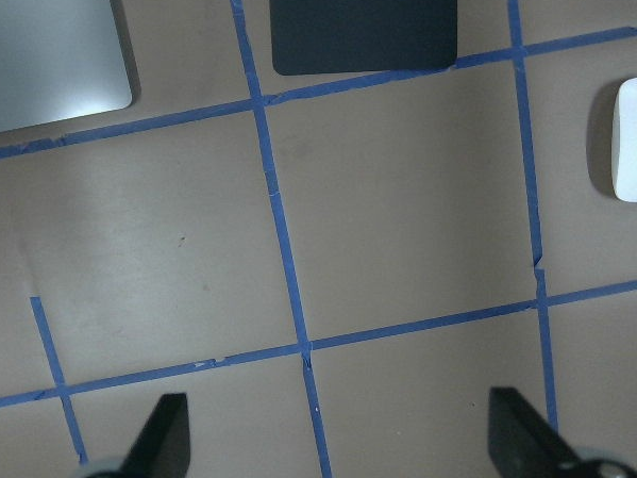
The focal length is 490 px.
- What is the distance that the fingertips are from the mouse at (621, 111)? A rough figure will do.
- Approximately 16 in
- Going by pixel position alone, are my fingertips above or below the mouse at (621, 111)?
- Below
